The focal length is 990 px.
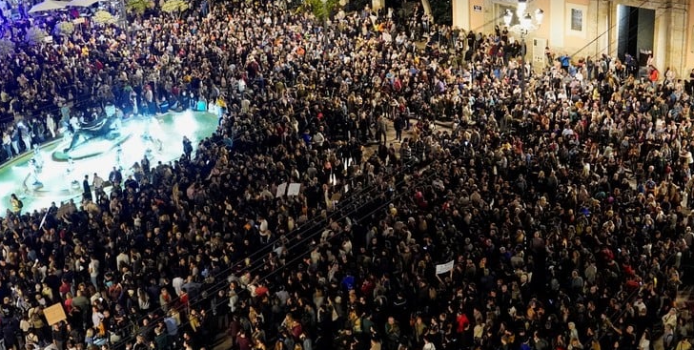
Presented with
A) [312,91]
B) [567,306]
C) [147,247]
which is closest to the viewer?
[567,306]

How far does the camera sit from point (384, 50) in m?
36.0

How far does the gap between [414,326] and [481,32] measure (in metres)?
22.4

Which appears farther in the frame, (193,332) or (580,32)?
(580,32)

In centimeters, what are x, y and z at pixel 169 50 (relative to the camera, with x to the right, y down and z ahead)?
(-668, -470, 3740)

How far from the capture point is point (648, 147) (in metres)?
26.2

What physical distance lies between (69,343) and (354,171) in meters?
9.26

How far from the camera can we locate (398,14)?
42.4m

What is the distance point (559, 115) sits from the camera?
28.5 meters

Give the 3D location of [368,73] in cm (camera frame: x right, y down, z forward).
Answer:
(72, -337, 3305)

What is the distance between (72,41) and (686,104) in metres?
23.4

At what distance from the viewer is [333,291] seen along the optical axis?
19958 mm

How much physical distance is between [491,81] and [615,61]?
562 centimetres

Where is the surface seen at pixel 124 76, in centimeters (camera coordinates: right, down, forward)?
(-785, -347, 3520)

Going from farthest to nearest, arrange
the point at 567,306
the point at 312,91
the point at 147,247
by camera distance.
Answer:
the point at 312,91
the point at 147,247
the point at 567,306

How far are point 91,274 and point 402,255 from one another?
681cm

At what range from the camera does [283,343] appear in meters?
18.8

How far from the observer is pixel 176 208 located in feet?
78.0

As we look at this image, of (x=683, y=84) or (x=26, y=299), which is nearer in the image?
(x=26, y=299)

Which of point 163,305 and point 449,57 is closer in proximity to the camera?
point 163,305

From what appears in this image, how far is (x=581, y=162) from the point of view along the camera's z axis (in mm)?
25503

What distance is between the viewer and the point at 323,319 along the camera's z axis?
63.9 feet

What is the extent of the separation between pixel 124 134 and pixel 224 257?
13.0m
